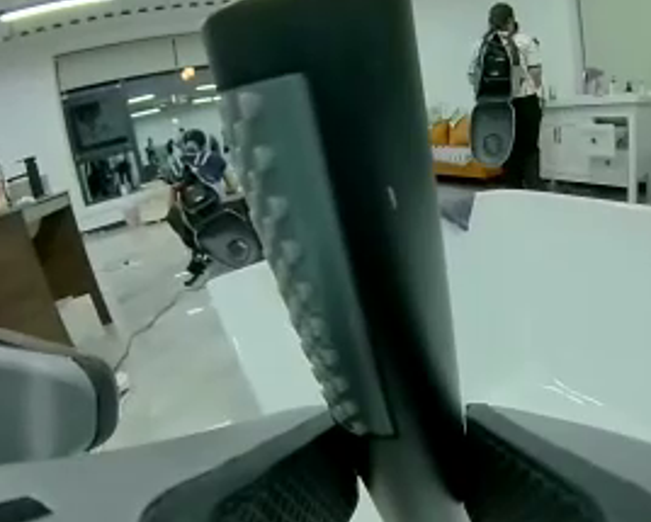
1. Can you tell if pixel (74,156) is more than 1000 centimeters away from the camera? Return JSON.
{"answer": false}
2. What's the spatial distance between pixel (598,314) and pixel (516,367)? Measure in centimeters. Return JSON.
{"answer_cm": 25}
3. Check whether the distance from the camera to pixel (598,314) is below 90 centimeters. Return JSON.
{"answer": true}
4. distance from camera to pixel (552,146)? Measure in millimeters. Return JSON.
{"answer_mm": 2437}
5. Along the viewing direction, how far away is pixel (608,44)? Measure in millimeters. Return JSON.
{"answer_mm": 2137}
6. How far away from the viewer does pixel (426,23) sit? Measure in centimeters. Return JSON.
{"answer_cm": 388}
